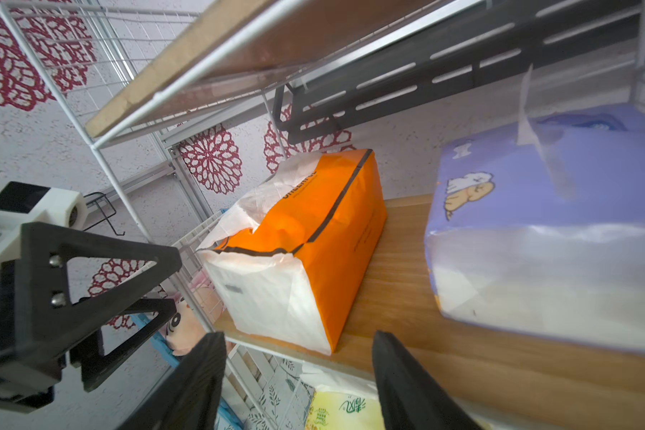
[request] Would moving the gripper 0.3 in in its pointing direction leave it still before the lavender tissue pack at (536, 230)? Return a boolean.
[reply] true
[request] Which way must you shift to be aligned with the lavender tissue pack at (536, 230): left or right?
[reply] Going by the photo, right.
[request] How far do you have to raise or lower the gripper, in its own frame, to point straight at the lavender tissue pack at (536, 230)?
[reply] Move 1.5 in up.
